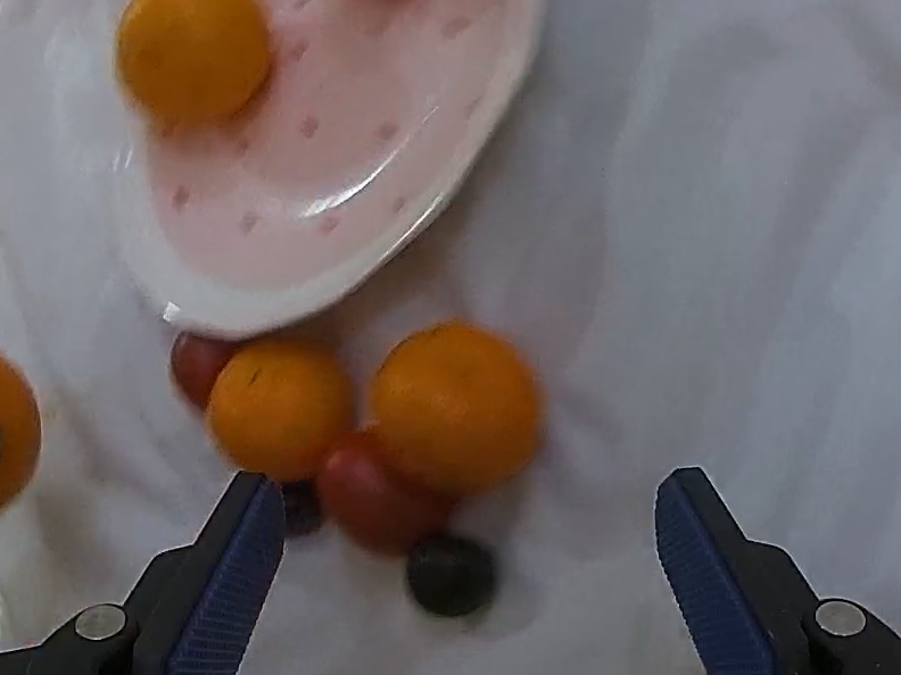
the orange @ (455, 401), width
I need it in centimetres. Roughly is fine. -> I'd estimate 4 cm.
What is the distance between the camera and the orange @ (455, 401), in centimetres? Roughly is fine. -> Approximately 16 cm.
